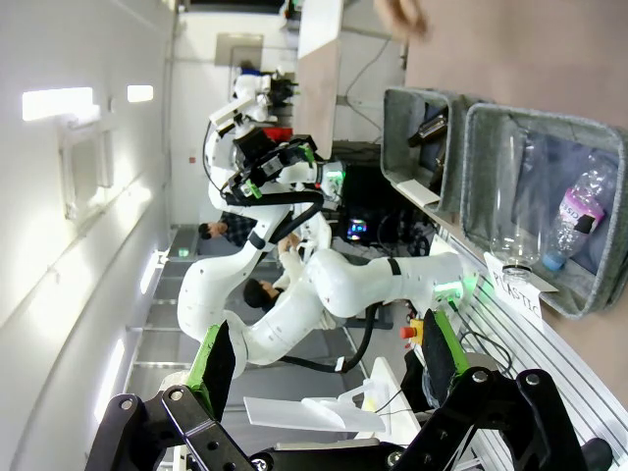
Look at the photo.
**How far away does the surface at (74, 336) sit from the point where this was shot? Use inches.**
86.5 inches

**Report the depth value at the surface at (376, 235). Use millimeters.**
2872 millimeters

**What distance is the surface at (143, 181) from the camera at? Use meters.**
4.188 meters

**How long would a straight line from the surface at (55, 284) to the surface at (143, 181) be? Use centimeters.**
249.2 centimeters

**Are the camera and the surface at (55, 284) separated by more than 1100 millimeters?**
Yes

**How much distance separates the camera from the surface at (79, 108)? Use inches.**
90.7 inches

